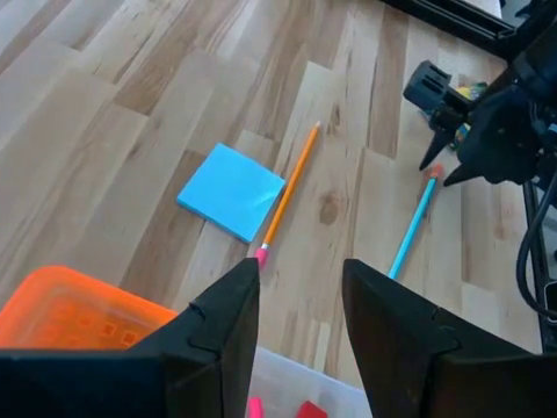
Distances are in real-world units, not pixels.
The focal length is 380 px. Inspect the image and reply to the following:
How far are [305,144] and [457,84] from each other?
0.298 m

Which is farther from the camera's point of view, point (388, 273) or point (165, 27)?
point (165, 27)

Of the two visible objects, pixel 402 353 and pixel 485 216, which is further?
pixel 485 216

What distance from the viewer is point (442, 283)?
384mm

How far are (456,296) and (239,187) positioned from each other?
0.803ft

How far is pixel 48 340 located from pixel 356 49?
0.492m

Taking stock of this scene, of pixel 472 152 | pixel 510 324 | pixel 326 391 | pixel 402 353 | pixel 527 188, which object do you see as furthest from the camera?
pixel 527 188

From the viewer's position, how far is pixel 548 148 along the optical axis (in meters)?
0.335

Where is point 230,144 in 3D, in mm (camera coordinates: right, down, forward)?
(-49, -66, 384)

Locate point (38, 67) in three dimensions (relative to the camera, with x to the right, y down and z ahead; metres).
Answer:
(-0.232, -0.136, 0.358)

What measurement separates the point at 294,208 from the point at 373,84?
23.5 centimetres

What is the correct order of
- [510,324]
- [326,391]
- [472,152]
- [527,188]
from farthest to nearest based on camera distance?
[527,188], [510,324], [472,152], [326,391]

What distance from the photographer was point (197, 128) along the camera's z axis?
1.252ft

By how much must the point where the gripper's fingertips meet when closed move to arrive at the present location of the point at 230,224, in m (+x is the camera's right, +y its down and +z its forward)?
(-0.052, -0.006, 0.228)

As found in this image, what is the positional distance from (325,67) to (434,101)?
0.165 meters

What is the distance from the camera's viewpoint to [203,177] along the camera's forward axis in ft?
1.154

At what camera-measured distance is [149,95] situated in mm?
381

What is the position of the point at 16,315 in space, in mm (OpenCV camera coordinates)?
(-176, 71, 247)

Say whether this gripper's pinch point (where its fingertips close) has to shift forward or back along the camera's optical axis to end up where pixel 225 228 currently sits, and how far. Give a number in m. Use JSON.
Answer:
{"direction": "forward", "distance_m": 0.227}

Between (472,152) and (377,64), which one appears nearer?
(472,152)

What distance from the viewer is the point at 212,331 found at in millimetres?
64

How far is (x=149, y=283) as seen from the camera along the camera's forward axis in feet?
0.981

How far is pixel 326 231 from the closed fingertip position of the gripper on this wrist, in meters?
0.265

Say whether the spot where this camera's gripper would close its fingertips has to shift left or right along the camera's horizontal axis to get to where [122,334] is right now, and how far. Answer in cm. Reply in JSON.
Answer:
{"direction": "left", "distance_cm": 12.3}

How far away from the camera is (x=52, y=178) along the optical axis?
0.314 meters

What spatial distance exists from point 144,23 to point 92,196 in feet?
0.749

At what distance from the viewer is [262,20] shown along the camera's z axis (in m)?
0.492
